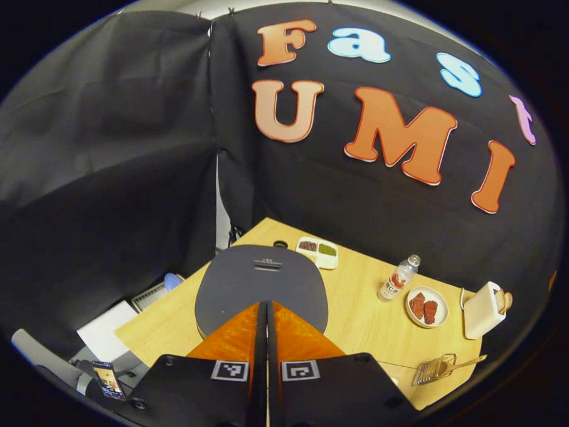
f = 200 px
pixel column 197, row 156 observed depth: 87.7 cm
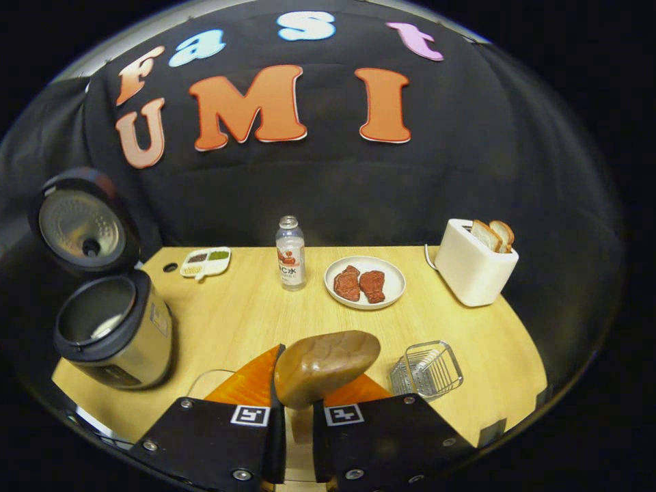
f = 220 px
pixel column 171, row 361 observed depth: 28.3 cm
